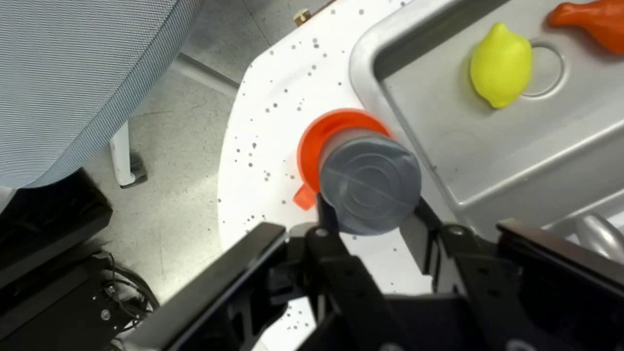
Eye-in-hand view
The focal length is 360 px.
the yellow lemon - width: 4.4 cm
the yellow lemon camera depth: 24.9 cm
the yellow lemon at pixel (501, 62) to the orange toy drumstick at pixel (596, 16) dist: 7.4 cm
